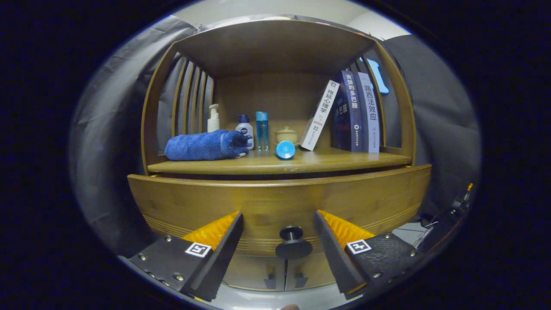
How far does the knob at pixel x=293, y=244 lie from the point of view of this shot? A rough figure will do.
114 mm

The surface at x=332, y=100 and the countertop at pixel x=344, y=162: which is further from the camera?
the surface at x=332, y=100

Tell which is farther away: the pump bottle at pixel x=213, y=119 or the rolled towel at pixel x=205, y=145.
the pump bottle

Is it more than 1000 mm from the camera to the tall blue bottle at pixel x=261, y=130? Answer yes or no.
no

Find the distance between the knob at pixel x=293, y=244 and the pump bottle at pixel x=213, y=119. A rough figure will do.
454 mm

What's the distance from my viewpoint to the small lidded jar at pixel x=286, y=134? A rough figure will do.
424 mm

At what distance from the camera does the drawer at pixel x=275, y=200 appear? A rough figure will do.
146 mm

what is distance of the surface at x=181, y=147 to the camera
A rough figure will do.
233 mm

